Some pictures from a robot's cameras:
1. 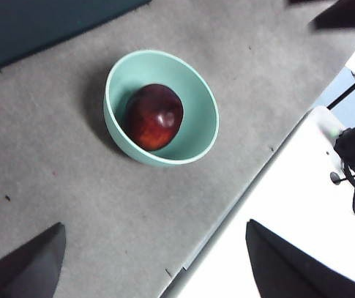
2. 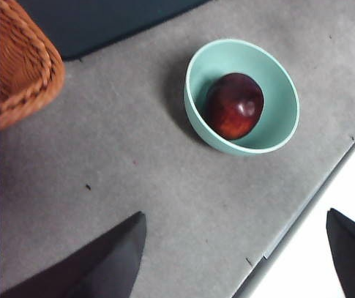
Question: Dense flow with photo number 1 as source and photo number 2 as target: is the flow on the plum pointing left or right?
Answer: Right

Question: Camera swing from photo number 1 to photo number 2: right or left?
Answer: Left

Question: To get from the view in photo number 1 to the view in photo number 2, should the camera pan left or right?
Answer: Left

